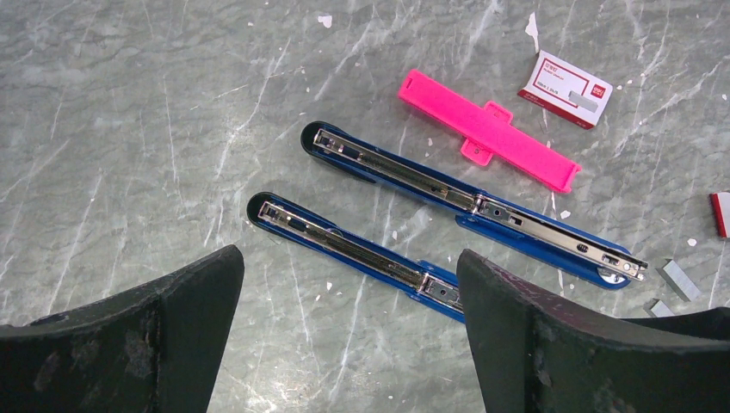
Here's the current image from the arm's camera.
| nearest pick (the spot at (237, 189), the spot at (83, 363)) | The spot at (83, 363). |
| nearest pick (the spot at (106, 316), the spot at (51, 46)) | The spot at (106, 316). |
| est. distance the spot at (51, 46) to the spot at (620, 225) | 49.9 centimetres. |
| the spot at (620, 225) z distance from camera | 31.1 centimetres. |
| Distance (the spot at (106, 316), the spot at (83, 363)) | 1.4 centimetres. |
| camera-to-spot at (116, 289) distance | 29.5 centimetres. |
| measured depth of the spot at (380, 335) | 29.9 centimetres. |
